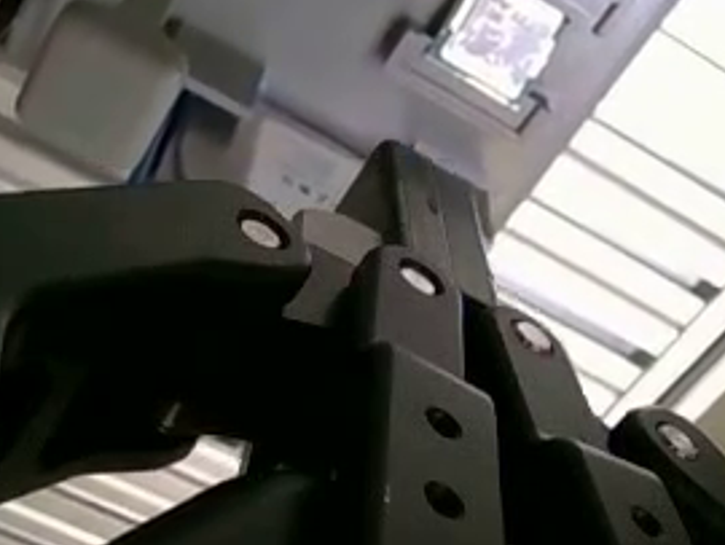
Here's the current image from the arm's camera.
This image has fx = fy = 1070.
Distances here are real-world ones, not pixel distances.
- range point x=277, y=33 to point x=363, y=202: 8.6 inches.
- point x=363, y=202 compared to point x=495, y=167, nearer: Point x=363, y=202.
- point x=597, y=159 observed depth: 15.3 inches.
- distance camera to point x=460, y=41: 13.7 inches.
- depth of point x=696, y=17: 14.1 inches.
- which nearer point x=696, y=371 or point x=277, y=33: Point x=277, y=33.
